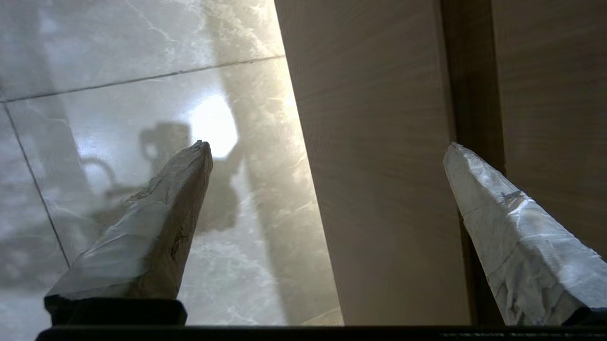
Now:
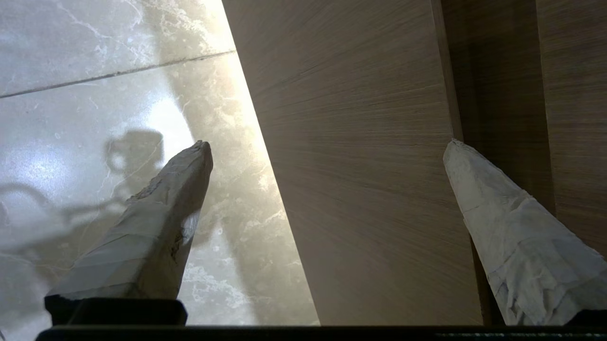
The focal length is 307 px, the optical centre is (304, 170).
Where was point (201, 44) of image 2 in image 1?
[251, 49]
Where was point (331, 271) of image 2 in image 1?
[352, 250]
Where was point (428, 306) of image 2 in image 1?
[426, 271]
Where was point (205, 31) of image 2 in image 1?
[256, 37]
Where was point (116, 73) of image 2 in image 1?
[180, 71]
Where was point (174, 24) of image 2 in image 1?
[230, 31]
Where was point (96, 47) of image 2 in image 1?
[166, 49]
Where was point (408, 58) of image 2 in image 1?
[419, 82]
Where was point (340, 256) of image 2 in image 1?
[361, 236]
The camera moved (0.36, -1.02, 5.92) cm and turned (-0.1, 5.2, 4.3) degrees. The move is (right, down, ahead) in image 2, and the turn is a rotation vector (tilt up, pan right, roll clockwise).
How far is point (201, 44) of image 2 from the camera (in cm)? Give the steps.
In image 1: (251, 49)
Lens distortion: small
Without the rotation = (251, 49) rotated by (0.1, -5.2, -4.3) degrees = (213, 51)
Parallax in x = 213 - 201 = 12 px
Pixels from centre = 213 - 304 = -91 px
Depth = (focal length · move right - pixels from centre · move ahead) / parallax = (307 · 0.36 - (-91) · 5.92) / 12 = (110.52 - (-538.72)) / 12 = 649.24 / 12 = 54.1 cm
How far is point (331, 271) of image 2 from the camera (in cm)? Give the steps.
In image 1: (352, 250)
Lens distortion: small
Without the rotation = (352, 250) rotated by (0.1, -5.2, -4.3) degrees = (330, 246)
Parallax in y = 246 - 271 = -25 px
Pixels from centre = 246 - 170 = 76 px
Depth = (focal length · move down - pixels from centre · move ahead) / parallax = (307 · (-1.02) - 76 · 5.92) / (-25) = (-313.14 - 449.92) / (-25) = -763.06 / (-25) = 30.5 cm
